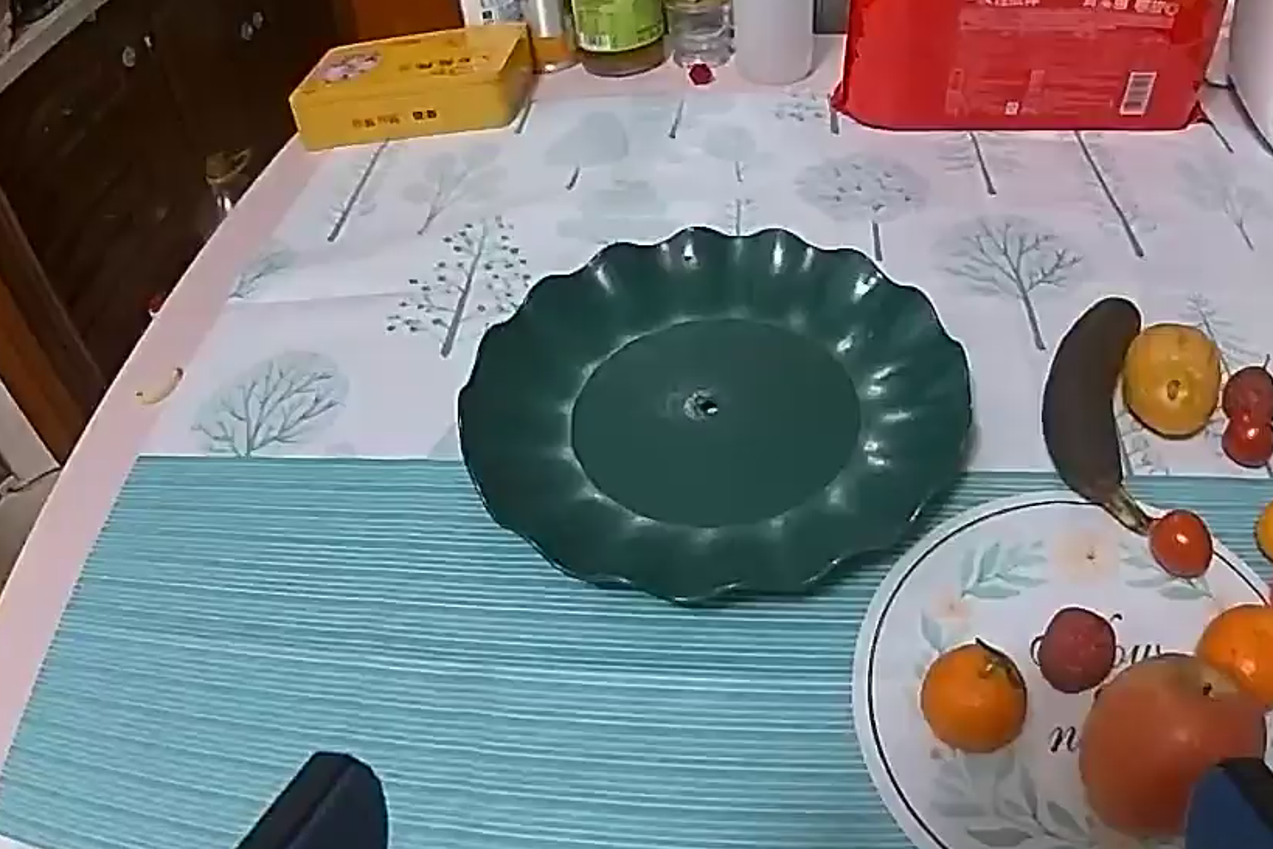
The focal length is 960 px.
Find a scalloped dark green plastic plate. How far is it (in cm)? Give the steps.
Location: (699, 418)
Edge pixels: (460, 442), (968, 383)
Size in pixels = √((968 − 460)² + (442 − 383)²) = 511 px
Real size ≈ 24.1 cm
Depth = focal length × real size / size in pixels = 960 × 24.1 / 511 = 45.3 cm
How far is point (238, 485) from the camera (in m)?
0.44
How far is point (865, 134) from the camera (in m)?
0.65
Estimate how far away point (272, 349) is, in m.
0.51
